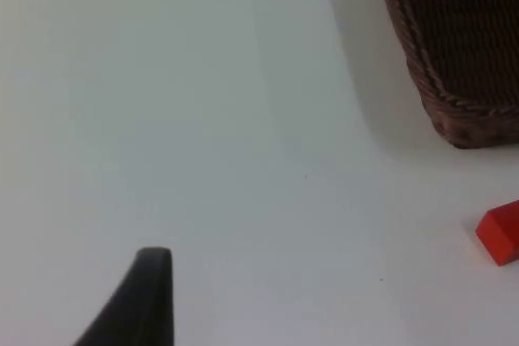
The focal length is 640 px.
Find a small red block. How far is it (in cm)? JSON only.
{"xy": [496, 230], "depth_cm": 40.9}
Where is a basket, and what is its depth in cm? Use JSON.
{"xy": [460, 40], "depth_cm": 53.5}
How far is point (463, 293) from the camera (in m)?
0.41
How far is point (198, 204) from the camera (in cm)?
46.4
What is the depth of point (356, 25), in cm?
57.4
